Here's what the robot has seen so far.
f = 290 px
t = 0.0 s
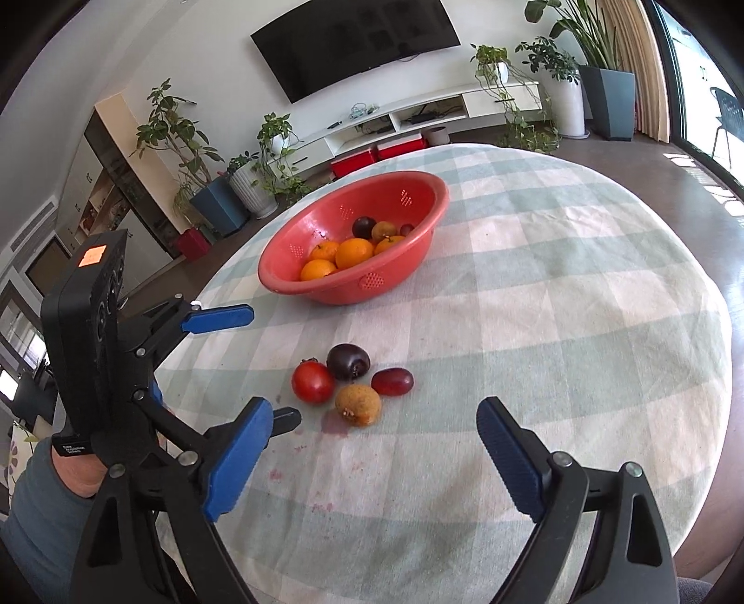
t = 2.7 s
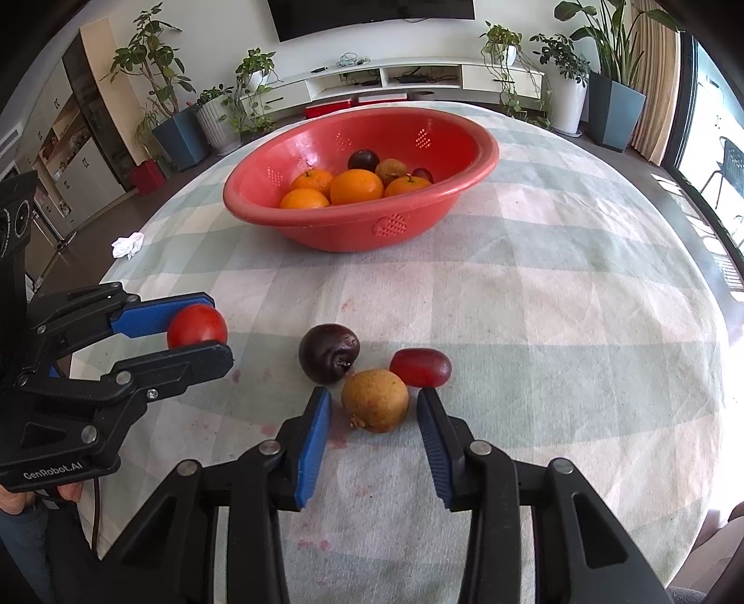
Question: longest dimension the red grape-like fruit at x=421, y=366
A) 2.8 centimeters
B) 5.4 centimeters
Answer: A)

